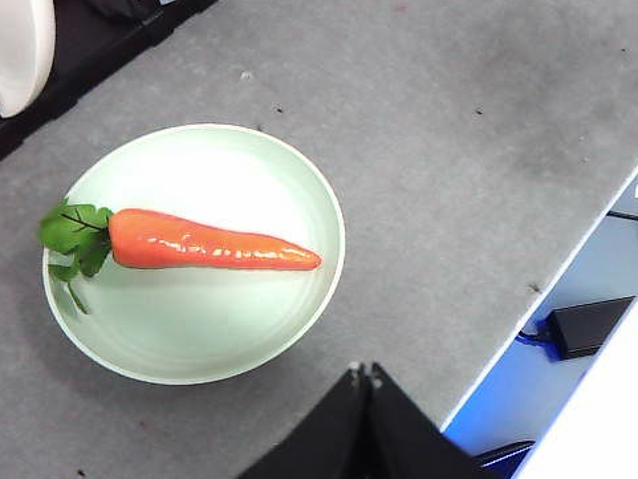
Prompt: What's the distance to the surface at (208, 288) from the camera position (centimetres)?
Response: 42.9

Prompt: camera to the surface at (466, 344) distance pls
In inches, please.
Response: 16.0

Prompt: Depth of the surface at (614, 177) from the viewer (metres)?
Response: 0.472

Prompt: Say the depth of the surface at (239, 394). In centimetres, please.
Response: 39.4

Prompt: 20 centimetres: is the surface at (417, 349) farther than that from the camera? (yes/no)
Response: yes

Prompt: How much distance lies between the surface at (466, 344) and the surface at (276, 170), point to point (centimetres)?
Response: 19.1

